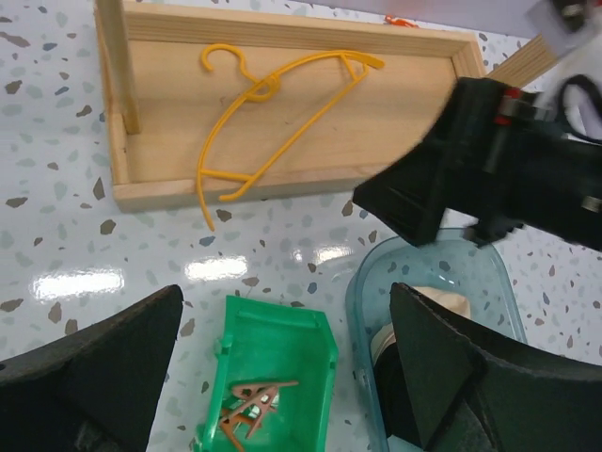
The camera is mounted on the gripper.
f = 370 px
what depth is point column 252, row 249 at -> That's 46.1 centimeters.
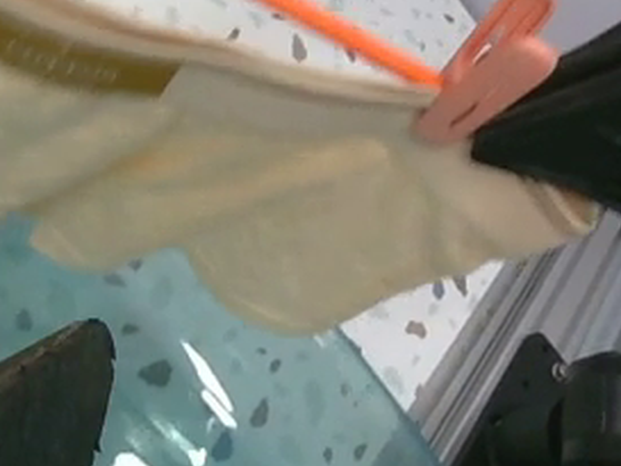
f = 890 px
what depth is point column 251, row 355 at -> That's 54.9 centimeters.
